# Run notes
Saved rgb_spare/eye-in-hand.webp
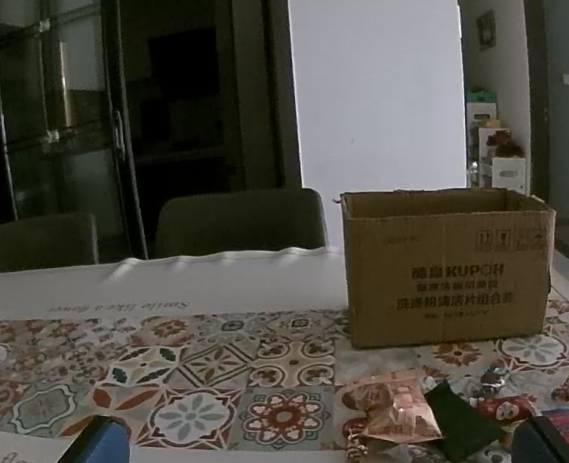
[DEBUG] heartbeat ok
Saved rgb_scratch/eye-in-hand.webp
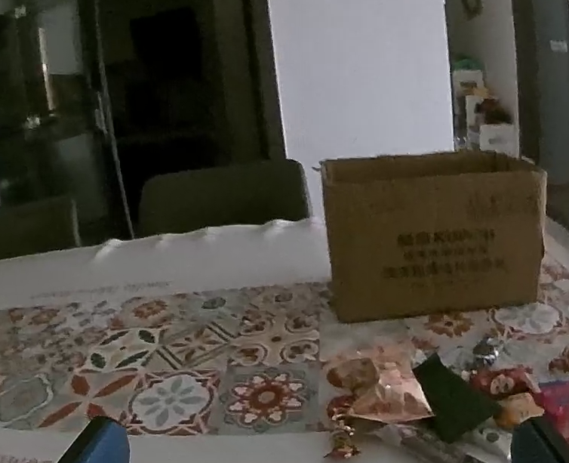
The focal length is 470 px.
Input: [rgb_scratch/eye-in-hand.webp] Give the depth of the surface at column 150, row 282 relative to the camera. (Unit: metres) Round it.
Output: It's roughly 0.7 meters from the lens.
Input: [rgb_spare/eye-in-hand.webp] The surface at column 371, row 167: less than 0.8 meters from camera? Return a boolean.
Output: false
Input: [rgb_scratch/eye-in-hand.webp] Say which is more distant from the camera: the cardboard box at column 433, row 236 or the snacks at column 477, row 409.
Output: The cardboard box is further.
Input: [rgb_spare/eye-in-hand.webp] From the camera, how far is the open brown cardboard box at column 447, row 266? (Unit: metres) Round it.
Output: The open brown cardboard box at column 447, row 266 sits about 0.5 meters away.
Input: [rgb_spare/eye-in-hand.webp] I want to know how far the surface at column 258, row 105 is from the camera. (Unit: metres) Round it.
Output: About 1.7 meters from the camera.
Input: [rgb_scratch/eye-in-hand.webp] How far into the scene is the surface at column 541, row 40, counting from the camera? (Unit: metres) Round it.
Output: Its depth is about 2.8 meters.
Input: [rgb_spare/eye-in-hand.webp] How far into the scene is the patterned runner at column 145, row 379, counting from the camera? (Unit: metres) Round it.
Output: Its depth is about 0.5 meters.
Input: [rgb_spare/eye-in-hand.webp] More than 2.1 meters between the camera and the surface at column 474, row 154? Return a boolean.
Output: true
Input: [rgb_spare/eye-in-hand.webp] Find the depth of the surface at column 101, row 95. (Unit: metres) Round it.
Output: 1.8 meters or so.
